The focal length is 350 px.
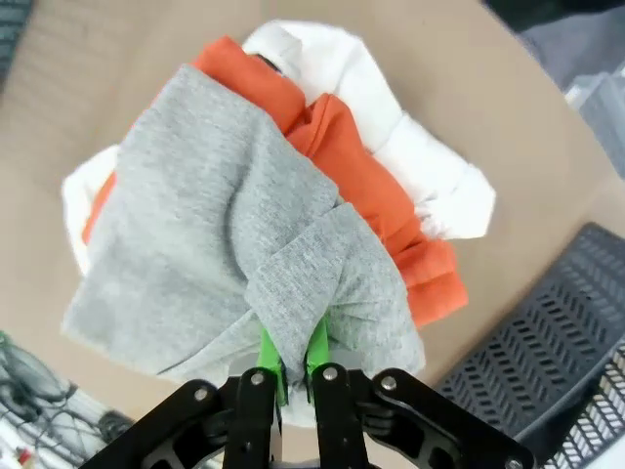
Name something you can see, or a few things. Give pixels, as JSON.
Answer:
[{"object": "light grey soft garment", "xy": [196, 225]}]

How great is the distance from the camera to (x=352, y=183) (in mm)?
170

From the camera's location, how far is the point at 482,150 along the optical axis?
0.255 meters

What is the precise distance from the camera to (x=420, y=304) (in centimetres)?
20.1

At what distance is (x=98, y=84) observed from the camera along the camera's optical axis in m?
0.229

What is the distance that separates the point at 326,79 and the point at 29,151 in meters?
0.280

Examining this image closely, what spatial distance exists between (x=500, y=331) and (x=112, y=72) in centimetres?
42.4

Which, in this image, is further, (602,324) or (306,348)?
(602,324)

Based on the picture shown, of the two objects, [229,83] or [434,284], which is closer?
[229,83]

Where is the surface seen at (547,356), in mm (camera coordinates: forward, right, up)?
(248, 201, -96)

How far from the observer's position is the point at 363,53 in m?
0.182

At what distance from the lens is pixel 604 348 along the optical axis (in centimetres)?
19.5

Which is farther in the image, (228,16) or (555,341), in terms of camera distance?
(555,341)

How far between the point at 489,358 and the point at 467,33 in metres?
0.294

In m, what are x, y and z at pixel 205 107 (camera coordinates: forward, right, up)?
(0.131, -0.043, 0.054)

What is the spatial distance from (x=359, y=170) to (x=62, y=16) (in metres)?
0.283

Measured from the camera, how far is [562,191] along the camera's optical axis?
0.267m

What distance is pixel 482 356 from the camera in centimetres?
32.2
